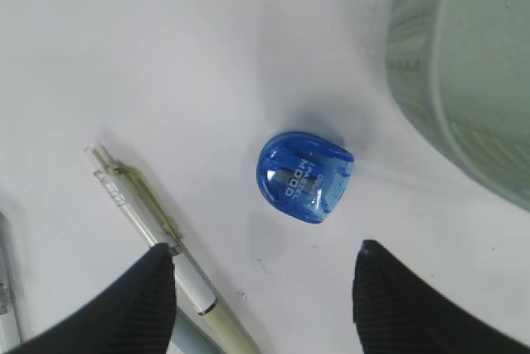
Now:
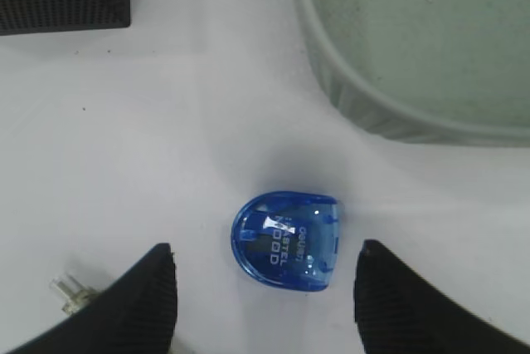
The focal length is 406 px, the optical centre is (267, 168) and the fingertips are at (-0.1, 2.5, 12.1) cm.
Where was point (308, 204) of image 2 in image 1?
[331, 156]
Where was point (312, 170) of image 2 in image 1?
[341, 124]
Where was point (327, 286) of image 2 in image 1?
[321, 222]
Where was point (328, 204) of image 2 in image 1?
[347, 160]
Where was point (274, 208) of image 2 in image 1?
[301, 150]
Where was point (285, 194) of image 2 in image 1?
[315, 141]
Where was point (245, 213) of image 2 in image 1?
[274, 145]
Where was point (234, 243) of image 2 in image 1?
[259, 169]
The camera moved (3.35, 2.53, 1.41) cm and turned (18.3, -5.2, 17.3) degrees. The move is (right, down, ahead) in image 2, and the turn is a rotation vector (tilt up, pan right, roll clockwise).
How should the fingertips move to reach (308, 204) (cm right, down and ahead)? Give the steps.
Match in image 1: (331, 156)
Lens distortion: small
Corrected for the turn = (331, 156) rotated by (-18.3, 5.2, -17.3) degrees = (385, 262)
Disparity in x = 385 − 308 = 77 px
Pixels from centre = 385 − 267 = 118 px
Depth = (focal length × move right − pixels from centre × move ahead) / disparity = (406 × 3.35 − 118 × 1.41) / 77 = (1360.1 − 166.38) / 77 = 1193.72 / 77 = 15.5 cm
Right of the camera = (x − centre x) × depth / focal length = (308 − 267) × 15.5 / 406 = 1.6 cm
Down from the camera = (y − centre y) × depth / focal length = (204 − 168) × 15.5 / 406 = 1.4 cm
Offset = (right, down, depth) − fingertips = (1.6, 1.4, 15.5) − (-0.1, 2.5, 12.1) = (1.7, -1.1, 3.4) cm
Would closing now pinch that exact spot? no
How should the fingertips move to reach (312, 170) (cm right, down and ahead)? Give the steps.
Match in image 1: (341, 124)
Lens distortion: small
Corrected for the turn = (341, 124) rotated by (-18.3, 5.2, -17.3) degrees = (383, 227)
Disparity in x = 383 − 312 = 71 px
Pixels from centre = 383 − 267 = 116 px
Depth = (focal length × move right − pixels from centre × move ahead) / disparity = (406 × 3.35 − 116 × 1.41) / 71 = (1360.1 − 163.56) / 71 = 1196.54 / 71 = 16.9 cm
Right of the camera = (x − centre x) × depth / focal length = (312 − 267) × 16.9 / 406 = 1.9 cm
Down from the camera = (y − centre y) × depth / focal length = (170 − 168) × 16.9 / 406 = 0.1 cm
Offset = (right, down, depth) − fingertips = (1.9, 0.1, 16.9) − (-0.1, 2.5, 12.1) = (2.0, -2.4, 4.8) cm
Would closing now pinch that exact spot? no
